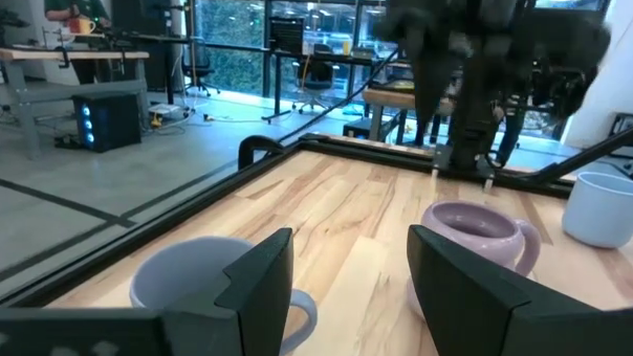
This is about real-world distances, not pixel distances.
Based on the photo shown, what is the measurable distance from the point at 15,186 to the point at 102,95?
97.0cm

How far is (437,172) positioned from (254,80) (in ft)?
15.090

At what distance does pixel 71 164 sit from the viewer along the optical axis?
2.633 metres

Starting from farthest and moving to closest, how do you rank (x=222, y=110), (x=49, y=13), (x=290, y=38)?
(x=222, y=110) > (x=290, y=38) > (x=49, y=13)

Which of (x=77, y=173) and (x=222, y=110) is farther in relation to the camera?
(x=222, y=110)

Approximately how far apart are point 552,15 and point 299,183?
0.460 m

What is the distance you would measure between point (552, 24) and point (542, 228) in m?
0.413

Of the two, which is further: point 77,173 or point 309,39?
point 309,39

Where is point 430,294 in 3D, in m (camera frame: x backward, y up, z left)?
(-0.088, -0.031, -0.030)

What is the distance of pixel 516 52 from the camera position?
25.1 cm

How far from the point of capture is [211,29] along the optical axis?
16.070 feet

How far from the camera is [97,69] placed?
2977 mm

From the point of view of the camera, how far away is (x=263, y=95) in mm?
4947

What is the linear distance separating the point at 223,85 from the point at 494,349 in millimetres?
5443

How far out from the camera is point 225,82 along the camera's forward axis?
5.088m

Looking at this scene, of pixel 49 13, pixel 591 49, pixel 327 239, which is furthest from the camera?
pixel 49 13

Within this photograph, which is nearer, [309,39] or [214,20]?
[309,39]

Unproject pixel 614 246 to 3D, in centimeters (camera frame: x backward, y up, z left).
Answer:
(-47.8, -9.8, -42.7)

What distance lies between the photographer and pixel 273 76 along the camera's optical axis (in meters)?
4.861

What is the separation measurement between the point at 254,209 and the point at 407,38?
0.329 metres

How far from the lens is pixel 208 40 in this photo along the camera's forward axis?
4954 mm

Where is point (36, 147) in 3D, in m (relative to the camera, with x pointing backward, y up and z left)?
(-2.716, 0.249, 2.260)

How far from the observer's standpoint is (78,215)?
196.0 centimetres
